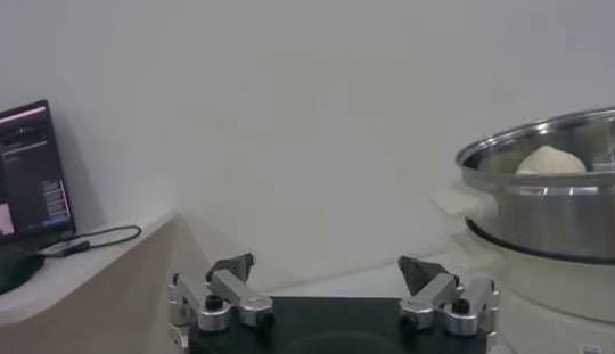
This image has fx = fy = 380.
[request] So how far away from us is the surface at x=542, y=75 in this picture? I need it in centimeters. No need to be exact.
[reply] It's roughly 63 cm from the lens.
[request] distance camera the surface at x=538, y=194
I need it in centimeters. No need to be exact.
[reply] 30 cm, roughly.
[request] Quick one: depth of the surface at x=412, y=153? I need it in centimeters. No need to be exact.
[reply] That's 67 cm.
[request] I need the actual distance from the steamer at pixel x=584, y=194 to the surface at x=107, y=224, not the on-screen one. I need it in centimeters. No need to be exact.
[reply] About 75 cm, straight-line.
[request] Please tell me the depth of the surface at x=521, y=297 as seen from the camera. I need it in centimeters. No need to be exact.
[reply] About 36 cm.
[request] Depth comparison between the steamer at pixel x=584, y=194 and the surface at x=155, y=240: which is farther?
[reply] That's the surface at x=155, y=240.
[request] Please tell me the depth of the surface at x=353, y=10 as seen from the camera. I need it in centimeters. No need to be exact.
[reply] It's 63 cm away.
